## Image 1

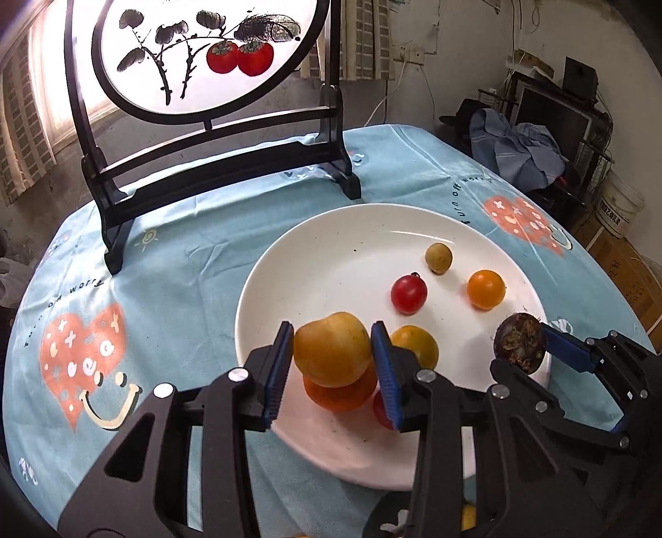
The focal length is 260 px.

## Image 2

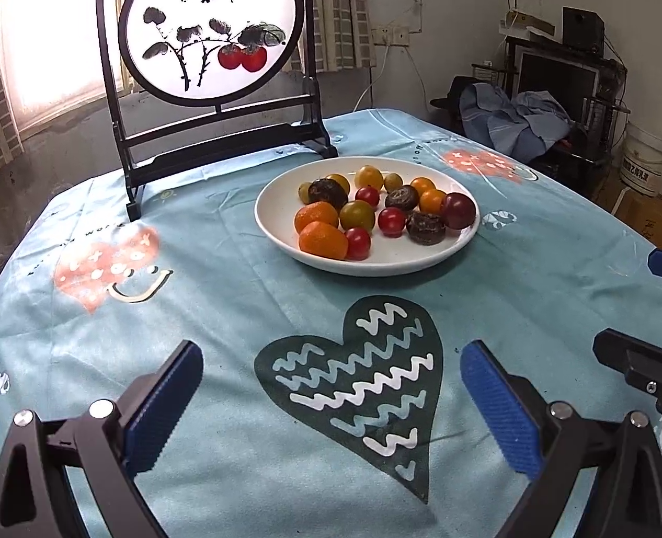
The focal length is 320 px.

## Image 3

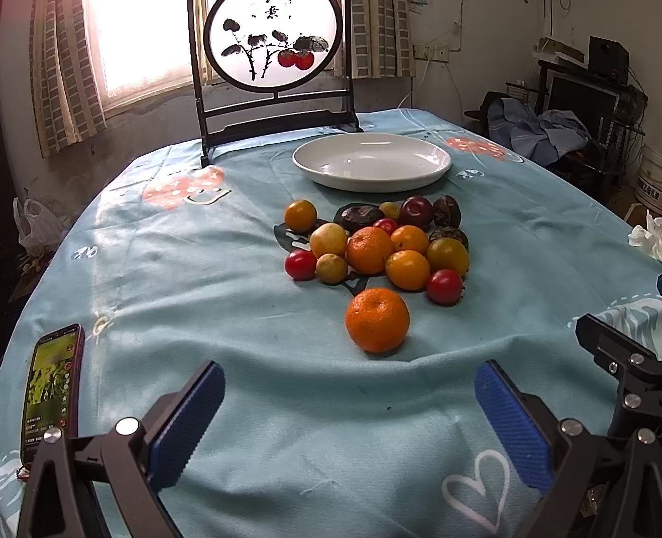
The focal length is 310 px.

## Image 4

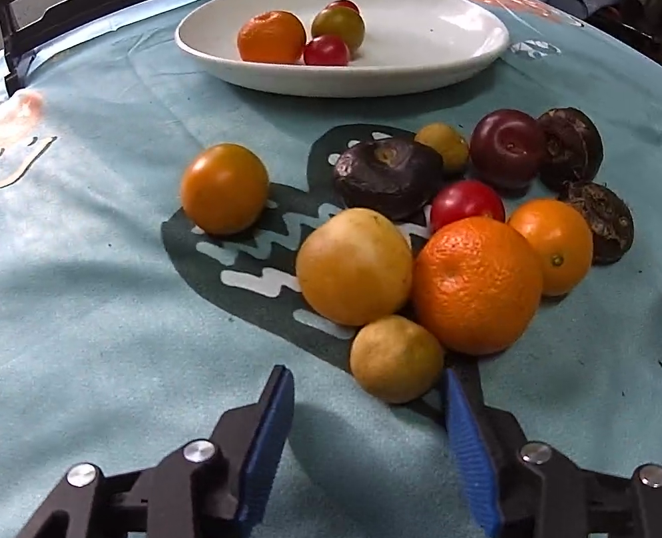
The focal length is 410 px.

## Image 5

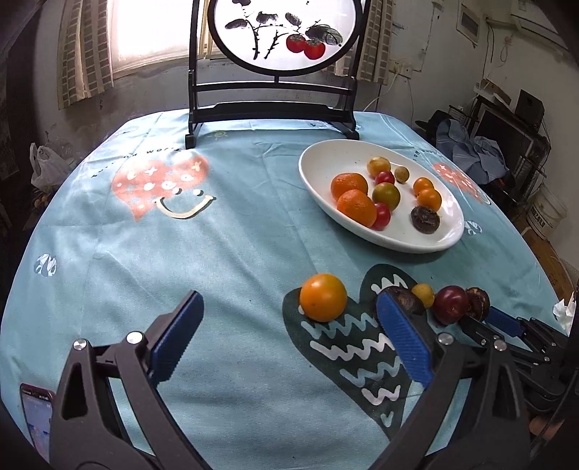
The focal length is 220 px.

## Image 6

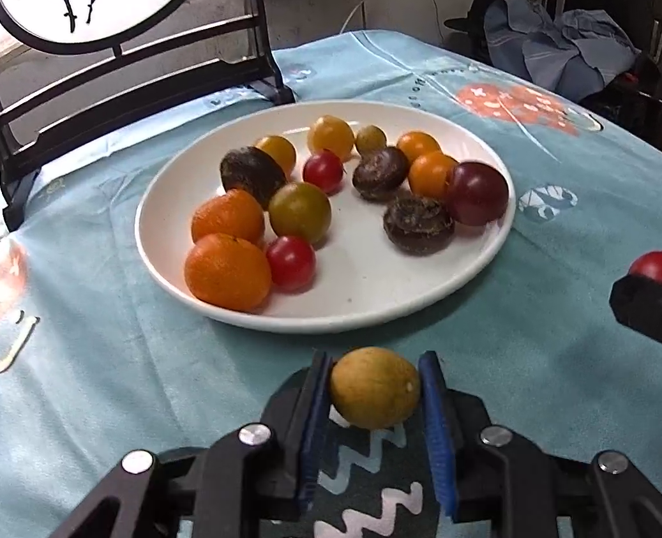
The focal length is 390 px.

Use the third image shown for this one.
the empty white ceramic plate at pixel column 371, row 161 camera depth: 52.0 cm.
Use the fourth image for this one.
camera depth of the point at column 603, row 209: 15.5 cm.
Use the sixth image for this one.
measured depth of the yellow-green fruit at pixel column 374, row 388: 10.5 cm.
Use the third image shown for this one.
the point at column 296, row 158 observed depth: 48.1 cm.
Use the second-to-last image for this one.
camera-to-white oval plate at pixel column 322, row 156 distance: 33.8 cm.
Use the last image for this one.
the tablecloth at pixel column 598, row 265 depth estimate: 21.2 cm.
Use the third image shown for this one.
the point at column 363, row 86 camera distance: 118.9 cm.
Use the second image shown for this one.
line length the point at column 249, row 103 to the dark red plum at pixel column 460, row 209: 99.9 cm.
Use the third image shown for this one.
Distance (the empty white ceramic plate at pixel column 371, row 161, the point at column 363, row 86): 91.4 cm.
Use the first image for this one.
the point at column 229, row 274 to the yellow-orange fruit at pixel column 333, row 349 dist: 16.5 cm.
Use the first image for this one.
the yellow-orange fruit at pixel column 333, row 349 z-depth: 11.1 cm.
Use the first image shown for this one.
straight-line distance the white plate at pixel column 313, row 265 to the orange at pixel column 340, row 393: 12.8 cm.
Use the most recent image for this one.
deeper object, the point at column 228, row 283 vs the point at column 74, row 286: The point at column 74, row 286.
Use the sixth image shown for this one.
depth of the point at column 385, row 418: 10.7 cm.
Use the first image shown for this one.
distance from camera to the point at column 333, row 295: 21.9 cm.
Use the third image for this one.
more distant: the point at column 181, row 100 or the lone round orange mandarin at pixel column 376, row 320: The point at column 181, row 100.
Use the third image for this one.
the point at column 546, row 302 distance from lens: 23.6 cm.
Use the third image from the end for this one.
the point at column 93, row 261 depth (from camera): 16.4 cm.
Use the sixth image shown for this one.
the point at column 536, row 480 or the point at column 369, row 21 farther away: The point at column 369, row 21.
